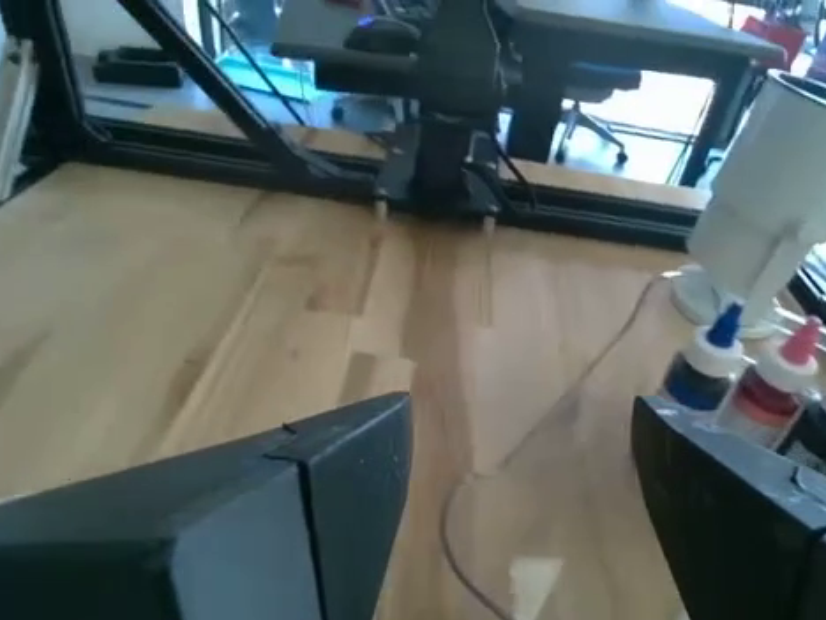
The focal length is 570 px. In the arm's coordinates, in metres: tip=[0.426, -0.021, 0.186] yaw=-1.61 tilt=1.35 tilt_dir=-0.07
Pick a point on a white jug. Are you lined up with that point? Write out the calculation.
White jug: at (793, 175)
Going straight down, the gripper lands: below the picture
Offset right in the picture ~ 0.223 m
Offset up in the picture ~ 0.315 m
Picture right, in the arm's axes = (cos(yaw), sin(yaw)) = (cos(-1.61), sin(-1.61)) = (-0.039, -0.999)
Picture up, in the arm's axes = (-sin(yaw), cos(yaw)) = (0.999, -0.039)
Move = offset right * picture right + offset up * picture up = 0.223 * (-0.039, -0.999) + 0.315 * (0.999, -0.039) = (0.306, -0.235) m
New position = tip + move = (0.426, -0.021) + (0.306, -0.235) = (0.732, -0.256) m
Distance to move = sqrt(0.306**2 + (-0.235)**2) = 0.386 m
Lined up (within 0.02 m)? 0.386 >= 0.02, so no
